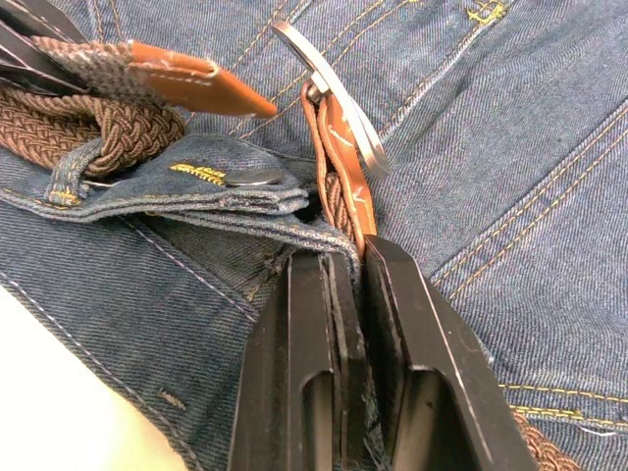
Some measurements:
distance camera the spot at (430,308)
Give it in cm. 6.7 cm
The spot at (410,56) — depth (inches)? 5.2 in
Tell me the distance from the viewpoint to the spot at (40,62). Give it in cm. 9.2 cm
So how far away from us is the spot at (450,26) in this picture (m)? 0.138 m
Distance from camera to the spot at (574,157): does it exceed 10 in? Nope
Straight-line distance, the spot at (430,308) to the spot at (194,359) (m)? 0.057 m
